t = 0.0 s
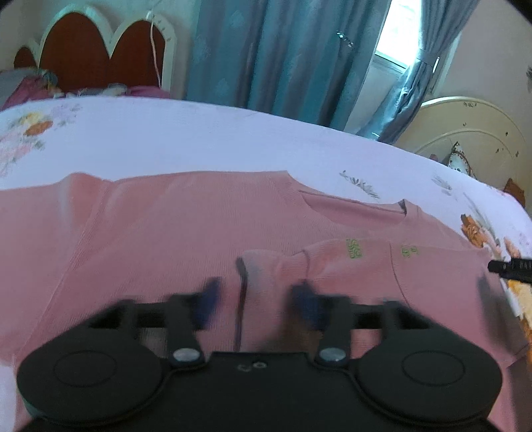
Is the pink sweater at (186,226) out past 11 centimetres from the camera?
Yes.
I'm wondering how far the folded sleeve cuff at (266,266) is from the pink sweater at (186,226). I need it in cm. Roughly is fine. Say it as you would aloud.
Seven centimetres.
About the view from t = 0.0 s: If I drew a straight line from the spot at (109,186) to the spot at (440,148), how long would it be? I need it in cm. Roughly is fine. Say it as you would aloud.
One hundred sixty-seven centimetres.
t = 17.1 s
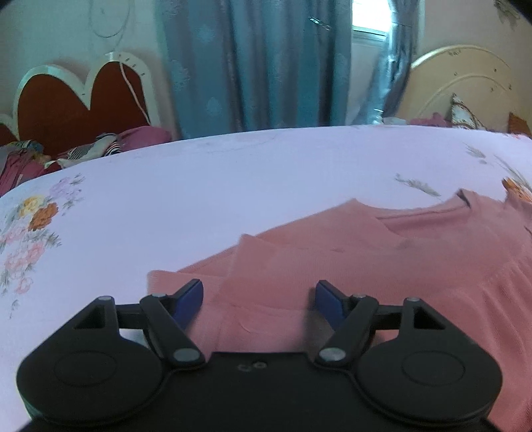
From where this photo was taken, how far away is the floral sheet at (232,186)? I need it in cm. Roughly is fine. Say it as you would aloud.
Twenty-seven centimetres.
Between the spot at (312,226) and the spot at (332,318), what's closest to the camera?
The spot at (332,318).
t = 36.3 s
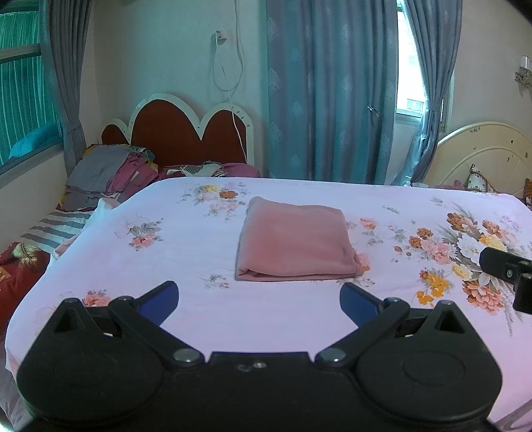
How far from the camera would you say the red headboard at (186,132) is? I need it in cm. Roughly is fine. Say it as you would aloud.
One hundred sixty-seven centimetres.
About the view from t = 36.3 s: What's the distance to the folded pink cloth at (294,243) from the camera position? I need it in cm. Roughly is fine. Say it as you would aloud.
Fifty-three centimetres.
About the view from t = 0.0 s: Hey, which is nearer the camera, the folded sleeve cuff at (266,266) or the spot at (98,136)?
The folded sleeve cuff at (266,266).
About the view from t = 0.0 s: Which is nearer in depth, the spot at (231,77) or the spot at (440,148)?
The spot at (231,77).
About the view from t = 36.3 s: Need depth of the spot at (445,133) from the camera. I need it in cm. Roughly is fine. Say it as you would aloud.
One hundred thirty-eight centimetres.
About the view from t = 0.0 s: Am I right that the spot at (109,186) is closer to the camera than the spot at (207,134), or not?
Yes.
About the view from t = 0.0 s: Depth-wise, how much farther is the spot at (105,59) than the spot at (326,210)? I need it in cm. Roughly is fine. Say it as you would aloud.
Sixty-seven centimetres.
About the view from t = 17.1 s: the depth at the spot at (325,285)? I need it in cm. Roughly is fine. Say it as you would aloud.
Thirteen centimetres.
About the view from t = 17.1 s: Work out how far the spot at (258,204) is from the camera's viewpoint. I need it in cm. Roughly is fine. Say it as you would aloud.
Twenty-five centimetres.
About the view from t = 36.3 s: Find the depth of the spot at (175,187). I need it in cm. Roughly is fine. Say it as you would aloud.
Eighty-four centimetres.
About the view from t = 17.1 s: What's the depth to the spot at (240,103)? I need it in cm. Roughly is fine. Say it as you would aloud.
One hundred eight centimetres.
